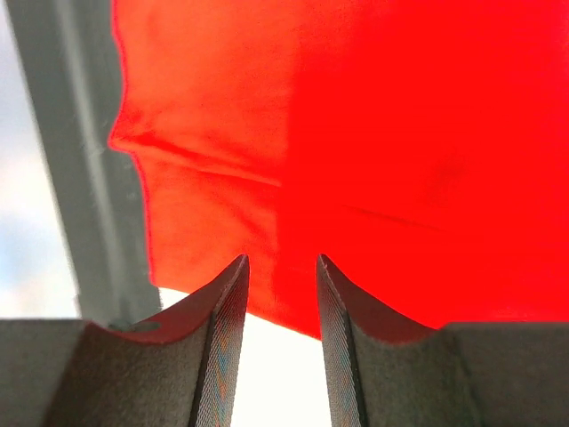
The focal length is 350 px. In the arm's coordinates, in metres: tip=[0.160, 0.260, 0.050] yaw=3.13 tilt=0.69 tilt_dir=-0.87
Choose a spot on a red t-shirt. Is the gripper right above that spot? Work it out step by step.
Red t-shirt: at (388, 137)
Going straight down, the gripper lands at: (320, 229)
Gap right in the picture: about 0.031 m
Gap up in the picture: about 0.049 m
Picture right, in the arm's axes = (cos(yaw), sin(yaw)) = (cos(3.13), sin(3.13)) = (-1.000, 0.012)
Picture up, in the arm's axes = (-sin(yaw), cos(yaw)) = (-0.012, -1.000)
Move = gap right * picture right + gap up * picture up = 0.031 * (-1.000, 0.012) + 0.049 * (-0.012, -1.000) = (-0.032, -0.049) m
Goal = tip + move = (0.160, 0.260) + (-0.032, -0.049) = (0.128, 0.211) m
Distance to move = sqrt((-0.032)^2 + (-0.049)^2) = 0.059 m
Lined up (within 0.02 m)? 0.059 >= 0.02, so no
